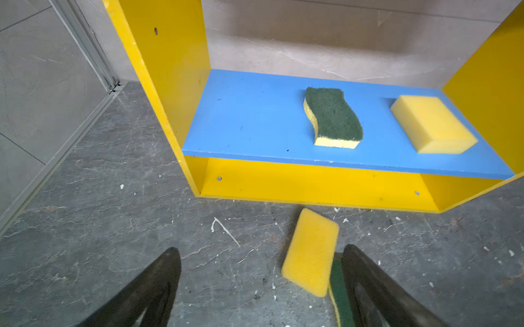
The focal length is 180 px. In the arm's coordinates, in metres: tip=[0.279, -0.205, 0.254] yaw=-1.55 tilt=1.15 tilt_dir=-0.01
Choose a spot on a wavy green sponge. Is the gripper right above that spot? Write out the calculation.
Wavy green sponge: pixel (333, 116)
Going straight down, the gripper lands at: (247, 297)
Gap right in the picture: about 0.120 m
Gap up in the picture: about 0.204 m
Picture right, in the arm's axes = (cos(yaw), sin(yaw)) = (cos(-1.55), sin(-1.55)) = (0.021, -1.000)
Picture up, in the arm's axes = (-sin(yaw), cos(yaw)) = (1.000, 0.021)
Move = gap right * picture right + gap up * picture up = 0.120 * (0.021, -1.000) + 0.204 * (1.000, 0.021) = (0.207, -0.116) m
Goal = tip + move = (0.279, -0.205) + (0.207, -0.116) = (0.486, -0.321) m
Length of the move = sqrt(0.207^2 + (-0.116)^2) = 0.237 m
Lined up (within 0.02 m)? 0.237 >= 0.02, so no
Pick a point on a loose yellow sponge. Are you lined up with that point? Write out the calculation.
Loose yellow sponge: pixel (310, 251)
Going straight down, the gripper lands at: (247, 297)
Gap right in the picture: about 0.102 m
Gap up in the picture: about 0.055 m
Picture right, in the arm's axes = (cos(yaw), sin(yaw)) = (cos(-1.55), sin(-1.55)) = (0.021, -1.000)
Picture up, in the arm's axes = (-sin(yaw), cos(yaw)) = (1.000, 0.021)
Move = gap right * picture right + gap up * picture up = 0.102 * (0.021, -1.000) + 0.055 * (1.000, 0.021) = (0.057, -0.101) m
Goal = tip + move = (0.279, -0.205) + (0.057, -0.101) = (0.336, -0.306) m
Length of the move = sqrt(0.057^2 + (-0.101)^2) = 0.116 m
Lined up (within 0.02 m)? 0.116 >= 0.02, so no
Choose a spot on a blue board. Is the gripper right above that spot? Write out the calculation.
Blue board: pixel (255, 121)
Going straight down, the gripper lands at: (247, 297)
Gap right in the picture: about 0.000 m
Gap up in the picture: about 0.207 m
Picture right, in the arm's axes = (cos(yaw), sin(yaw)) = (cos(-1.55), sin(-1.55)) = (0.021, -1.000)
Picture up, in the arm's axes = (-sin(yaw), cos(yaw)) = (1.000, 0.021)
Move = gap right * picture right + gap up * picture up = 0.000 * (0.021, -1.000) + 0.207 * (1.000, 0.021) = (0.207, 0.004) m
Goal = tip + move = (0.279, -0.205) + (0.207, 0.004) = (0.486, -0.201) m
Length of the move = sqrt(0.207^2 + 0.004^2) = 0.207 m
Lined up (within 0.02 m)? 0.207 >= 0.02, so no
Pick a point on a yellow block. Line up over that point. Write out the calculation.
Yellow block: pixel (432, 124)
Going straight down, the gripper lands at: (247, 297)
Gap right in the picture: about 0.270 m
Gap up in the picture: about 0.190 m
Picture right, in the arm's axes = (cos(yaw), sin(yaw)) = (cos(-1.55), sin(-1.55)) = (0.021, -1.000)
Picture up, in the arm's axes = (-sin(yaw), cos(yaw)) = (1.000, 0.021)
Move = gap right * picture right + gap up * picture up = 0.270 * (0.021, -1.000) + 0.190 * (1.000, 0.021) = (0.196, -0.266) m
Goal = tip + move = (0.279, -0.205) + (0.196, -0.266) = (0.475, -0.471) m
Length of the move = sqrt(0.196^2 + (-0.266)^2) = 0.330 m
Lined up before moving (within 0.02 m)? 0.330 >= 0.02, so no
